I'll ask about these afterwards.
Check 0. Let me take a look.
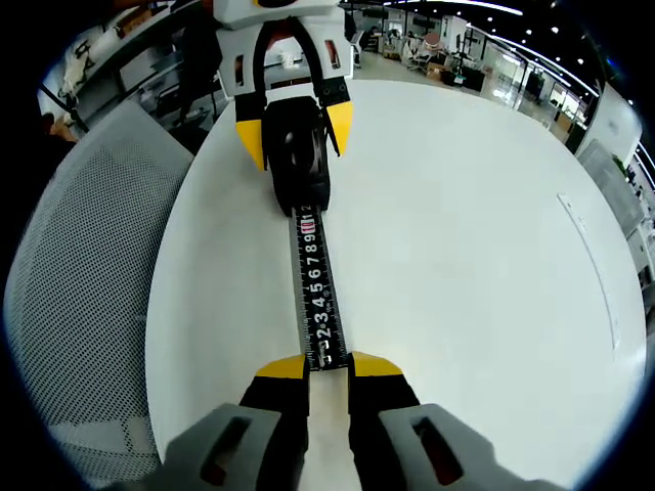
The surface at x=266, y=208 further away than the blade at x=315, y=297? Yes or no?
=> yes
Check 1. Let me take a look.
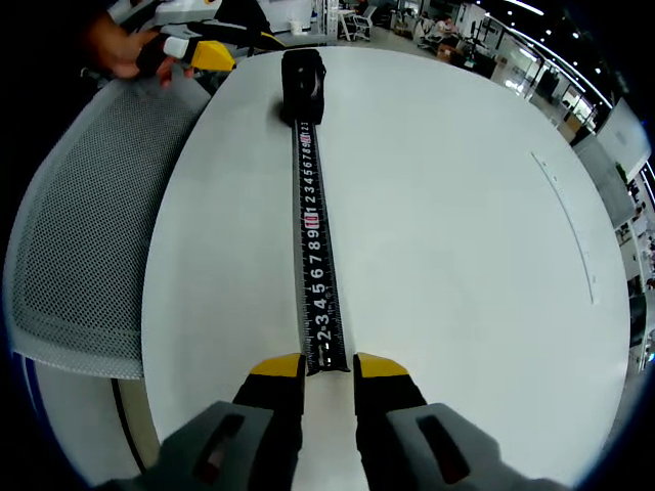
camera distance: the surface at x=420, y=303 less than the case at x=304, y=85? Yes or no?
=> yes
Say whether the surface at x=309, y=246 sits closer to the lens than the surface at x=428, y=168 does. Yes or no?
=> yes
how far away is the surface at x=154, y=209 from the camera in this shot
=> approx. 19 cm
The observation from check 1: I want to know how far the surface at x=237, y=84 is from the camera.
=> approx. 28 cm
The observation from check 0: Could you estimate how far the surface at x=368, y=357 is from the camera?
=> approx. 10 cm
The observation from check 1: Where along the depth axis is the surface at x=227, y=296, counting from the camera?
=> approx. 15 cm
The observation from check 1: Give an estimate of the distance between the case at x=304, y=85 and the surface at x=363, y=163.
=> approx. 11 cm
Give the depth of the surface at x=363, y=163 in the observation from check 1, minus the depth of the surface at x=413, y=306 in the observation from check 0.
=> 5 cm
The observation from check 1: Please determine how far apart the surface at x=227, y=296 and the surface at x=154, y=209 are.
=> approx. 16 cm
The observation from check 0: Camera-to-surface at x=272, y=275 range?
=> approx. 16 cm
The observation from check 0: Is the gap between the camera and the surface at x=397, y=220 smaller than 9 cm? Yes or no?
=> no
